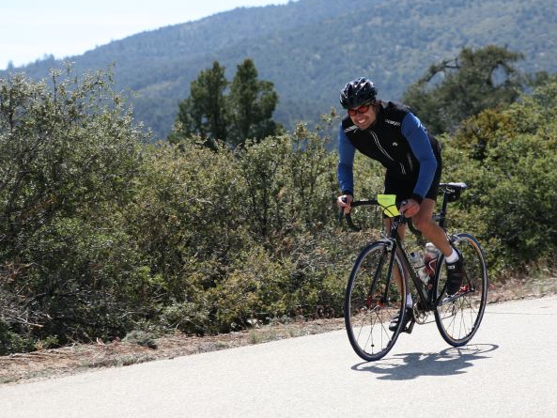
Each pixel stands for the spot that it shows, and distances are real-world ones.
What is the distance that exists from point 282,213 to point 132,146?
2.42 meters

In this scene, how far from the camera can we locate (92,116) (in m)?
10.2

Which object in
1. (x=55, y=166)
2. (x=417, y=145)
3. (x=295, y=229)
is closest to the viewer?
(x=417, y=145)

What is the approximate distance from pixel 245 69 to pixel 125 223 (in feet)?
183

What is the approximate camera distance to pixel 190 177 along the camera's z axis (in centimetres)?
1125

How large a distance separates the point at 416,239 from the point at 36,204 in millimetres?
5459

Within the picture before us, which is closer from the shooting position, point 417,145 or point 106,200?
point 417,145

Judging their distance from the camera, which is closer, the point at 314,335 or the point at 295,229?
the point at 314,335

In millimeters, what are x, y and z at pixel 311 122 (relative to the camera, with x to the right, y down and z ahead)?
(520, -1364, 12836)

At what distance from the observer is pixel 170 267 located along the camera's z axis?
10.6 m

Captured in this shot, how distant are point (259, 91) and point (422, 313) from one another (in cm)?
5889

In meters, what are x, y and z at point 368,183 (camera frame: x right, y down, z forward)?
(1.41, -0.40, 12.62)

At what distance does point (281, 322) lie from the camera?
31.4ft

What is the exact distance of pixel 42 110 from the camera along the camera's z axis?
9357 mm

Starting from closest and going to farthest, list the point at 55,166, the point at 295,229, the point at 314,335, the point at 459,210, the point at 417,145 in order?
1. the point at 417,145
2. the point at 314,335
3. the point at 55,166
4. the point at 295,229
5. the point at 459,210

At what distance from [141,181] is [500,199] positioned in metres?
8.37

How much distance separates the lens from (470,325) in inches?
281

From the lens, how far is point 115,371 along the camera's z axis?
6.49m

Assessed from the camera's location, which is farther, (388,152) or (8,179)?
(8,179)

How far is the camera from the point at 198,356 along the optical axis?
702 centimetres

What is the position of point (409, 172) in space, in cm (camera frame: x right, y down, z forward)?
(106, -30, 654)

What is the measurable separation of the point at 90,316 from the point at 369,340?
373 cm

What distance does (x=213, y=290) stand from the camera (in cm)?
968
